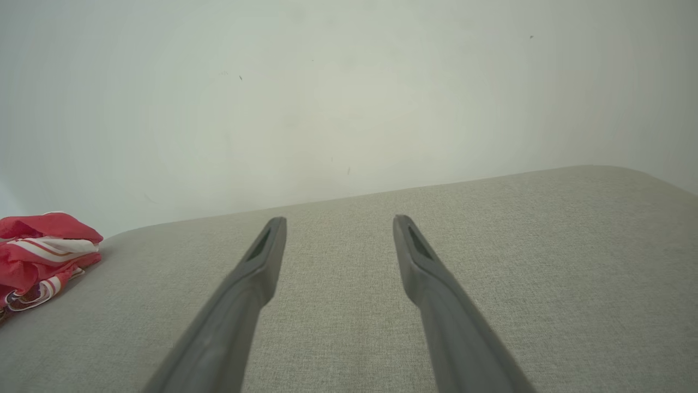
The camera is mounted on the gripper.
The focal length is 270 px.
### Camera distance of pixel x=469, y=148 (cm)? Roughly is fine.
58

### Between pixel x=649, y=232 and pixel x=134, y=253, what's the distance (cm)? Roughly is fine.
71

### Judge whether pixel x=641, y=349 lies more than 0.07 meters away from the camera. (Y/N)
Y.

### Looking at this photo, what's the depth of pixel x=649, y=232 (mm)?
258

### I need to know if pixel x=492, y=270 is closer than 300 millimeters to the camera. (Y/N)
Y.

